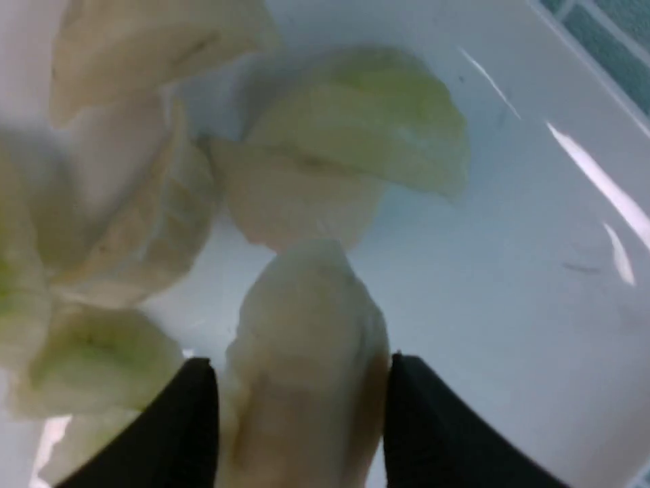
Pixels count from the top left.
extra depth of the spot at (525,301) over the spot at (162,236) = 3.8 cm
distant one of the spot at (638,302), the spot at (320,122) = The spot at (638,302)
the spot at (518,85) range from camera = 16.2 cm
the spot at (458,29) distance to camera = 15.8 cm
the spot at (323,234) depth estimate = 15.3 cm
